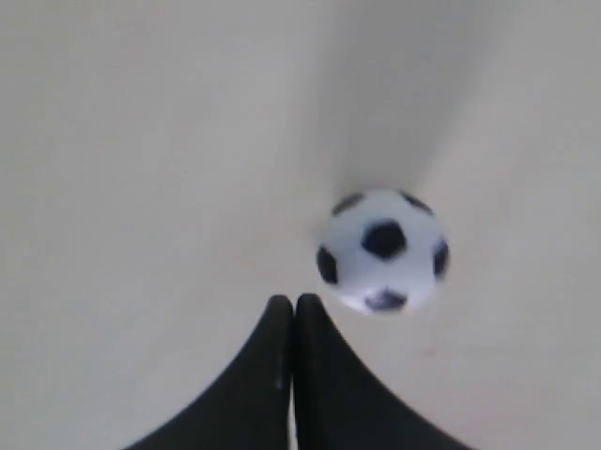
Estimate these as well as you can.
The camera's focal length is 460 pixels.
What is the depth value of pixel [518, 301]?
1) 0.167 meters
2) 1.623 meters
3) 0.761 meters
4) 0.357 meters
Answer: 1
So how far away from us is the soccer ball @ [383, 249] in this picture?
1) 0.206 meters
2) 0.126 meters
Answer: 2
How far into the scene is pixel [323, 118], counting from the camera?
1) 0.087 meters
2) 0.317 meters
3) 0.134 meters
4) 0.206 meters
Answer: 3
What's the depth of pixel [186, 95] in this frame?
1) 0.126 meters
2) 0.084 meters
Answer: 1
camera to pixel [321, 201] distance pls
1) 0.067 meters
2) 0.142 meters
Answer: 2
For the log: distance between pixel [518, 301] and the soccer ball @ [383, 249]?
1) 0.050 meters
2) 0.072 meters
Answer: 2
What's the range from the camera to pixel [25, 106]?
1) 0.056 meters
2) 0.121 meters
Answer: 2
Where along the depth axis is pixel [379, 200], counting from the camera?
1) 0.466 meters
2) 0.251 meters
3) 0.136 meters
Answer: 3
